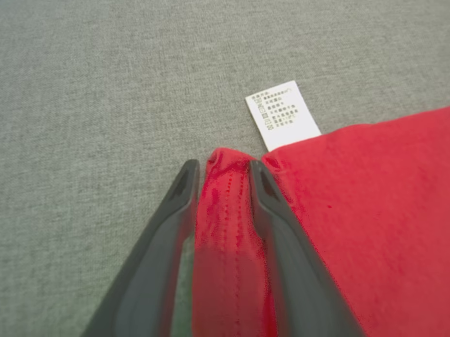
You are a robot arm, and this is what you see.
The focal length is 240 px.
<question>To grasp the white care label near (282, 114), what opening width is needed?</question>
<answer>2.7 centimetres</answer>
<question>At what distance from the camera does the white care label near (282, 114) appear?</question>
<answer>11.3 centimetres</answer>
